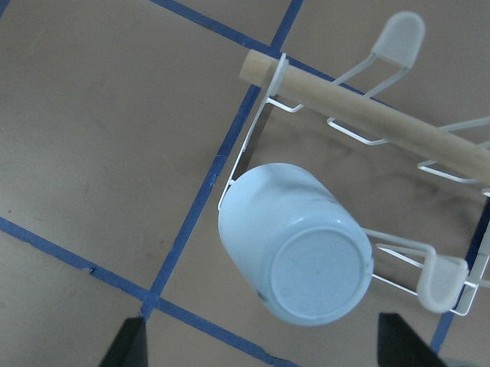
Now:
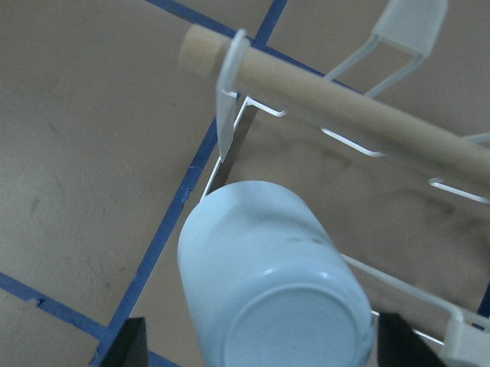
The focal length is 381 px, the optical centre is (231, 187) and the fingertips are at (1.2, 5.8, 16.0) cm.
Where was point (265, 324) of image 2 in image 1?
[299, 255]
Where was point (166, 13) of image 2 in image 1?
[195, 25]
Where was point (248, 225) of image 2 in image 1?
[280, 192]
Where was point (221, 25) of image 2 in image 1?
[242, 35]
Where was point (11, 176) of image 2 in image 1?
[65, 164]
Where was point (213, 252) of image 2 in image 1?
[256, 212]
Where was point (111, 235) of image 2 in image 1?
[151, 214]
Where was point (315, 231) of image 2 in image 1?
[329, 196]
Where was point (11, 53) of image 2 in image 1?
[62, 59]
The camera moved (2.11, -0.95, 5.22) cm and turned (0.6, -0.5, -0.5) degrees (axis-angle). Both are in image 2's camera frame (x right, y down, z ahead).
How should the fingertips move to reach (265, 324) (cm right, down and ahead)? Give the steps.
Same point in image 1: (299, 255)
Lens distortion: small
With the camera's turn undone = (299, 255) rotated by (-0.6, 0.5, 0.5) degrees = (302, 260)
Parallax in y = 260 - 324 = -64 px
Pixels from centre = 260 - 187 = 73 px
Depth = (focal length × move down - pixels from centre × move ahead) / parallax = (381 × (-0.95) - 73 × 5.22) / (-64) = (-361.95 - 381.06) / (-64) = -743.01 / (-64) = 11.6 cm
Right of the camera = (x - centre x) × depth / focal length = (265 - 231) × 11.6 / 381 = 1.0 cm
Down from the camera = (y - centre y) × depth / focal length = (324 - 187) × 11.6 / 381 = 4.2 cm
Offset = (right, down, depth) - fingertips = (1.0, 4.2, 11.6) - (1.2, 5.8, 16.0) = (-0.2, -1.6, -4.4) cm
Between the fingers? no
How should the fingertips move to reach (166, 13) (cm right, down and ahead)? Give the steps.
Same point in image 1: (195, 25)
Lens distortion: small
With the camera's turn undone = (195, 25) rotated by (-0.6, 0.5, 0.5) degrees = (200, 30)
Parallax in x = 200 - 166 = 34 px
Pixels from centre = 200 - 231 = -31 px
Depth = (focal length × move right - pixels from centre × move ahead) / parallax = (381 × 2.11 - (-31) × 5.22) / 34 = (803.91 - (-161.82)) / 34 = 965.73 / 34 = 28.4 cm
Right of the camera = (x - centre x) × depth / focal length = (166 - 231) × 28.4 / 381 = -4.8 cm
Down from the camera = (y - centre y) × depth / focal length = (13 - 187) × 28.4 / 381 = -13.0 cm
Offset = (right, down, depth) - fingertips = (-4.8, -13.0, 28.4) - (1.2, 5.8, 16.0) = (-6.0, -18.8, 12.4) cm
Between the fingers? no
